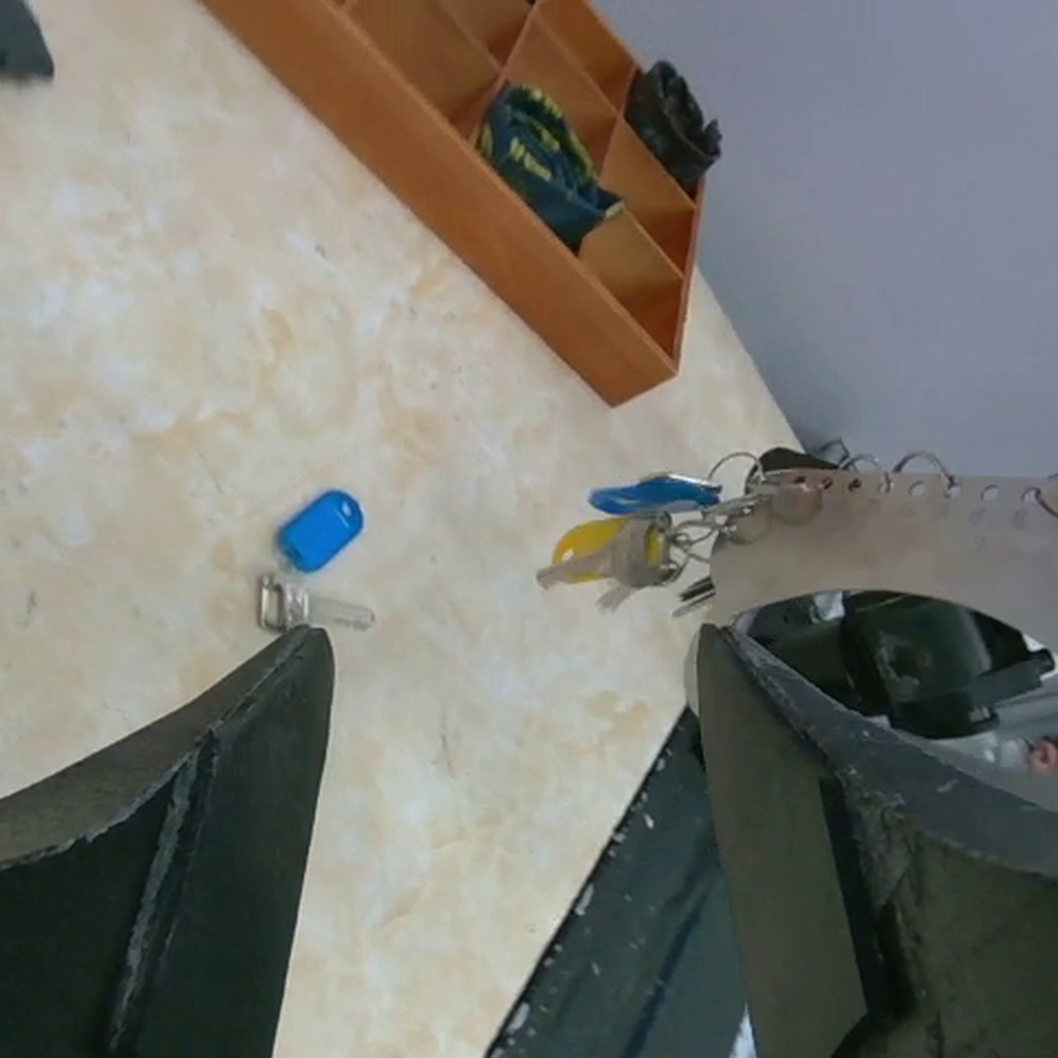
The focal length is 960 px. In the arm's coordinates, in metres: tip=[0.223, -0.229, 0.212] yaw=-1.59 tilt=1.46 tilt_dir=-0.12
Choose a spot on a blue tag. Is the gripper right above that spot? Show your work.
Blue tag: at (314, 538)
Spot straight below the gripper: (49, 860)
Gap right in the image ≈ 0.066 m
Gap up in the image ≈ 0.132 m
Image right, in the arm's axes = (cos(yaw), sin(yaw)) = (cos(-1.59), sin(-1.59)) = (-0.019, -1.000)
Image up, in the arm's axes = (-sin(yaw), cos(yaw)) = (1.000, -0.019)
Move = gap right × image right + gap up × image up = 0.066 × (-0.019, -1.000) + 0.132 × (1.000, -0.019) = (0.131, -0.069) m
New position = tip + move = (0.223, -0.229) + (0.131, -0.069) = (0.354, -0.298) m
Distance to move = √(0.131² + (-0.069)²) = 0.148 m
Lined up (within 0.02 m)? 0.148 ≥ 0.02, so no
